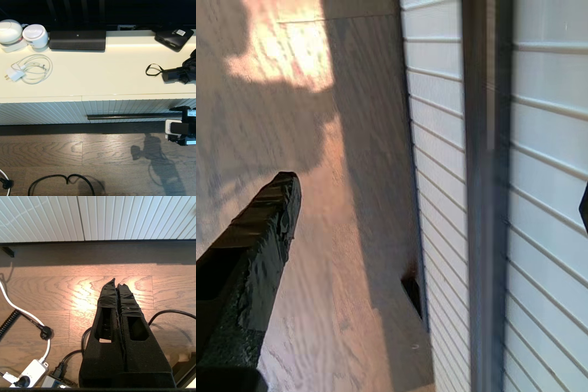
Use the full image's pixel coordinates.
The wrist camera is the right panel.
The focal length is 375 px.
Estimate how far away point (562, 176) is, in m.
0.151
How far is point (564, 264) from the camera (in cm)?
16.1
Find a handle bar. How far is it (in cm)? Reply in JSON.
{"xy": [485, 204], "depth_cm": 19.1}
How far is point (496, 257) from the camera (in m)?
0.204
